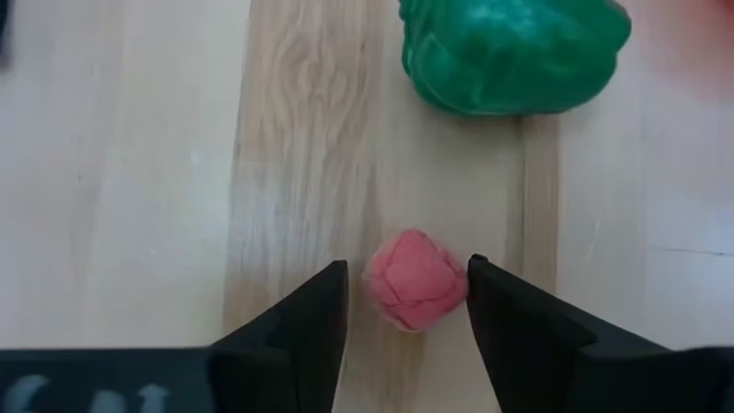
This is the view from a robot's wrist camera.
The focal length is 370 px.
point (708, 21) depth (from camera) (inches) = 4.8
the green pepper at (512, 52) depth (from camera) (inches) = 3.3
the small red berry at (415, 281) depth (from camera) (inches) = 3.8
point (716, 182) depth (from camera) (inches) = 4.6
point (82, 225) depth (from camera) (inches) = 4.8
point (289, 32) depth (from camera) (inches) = 5.0
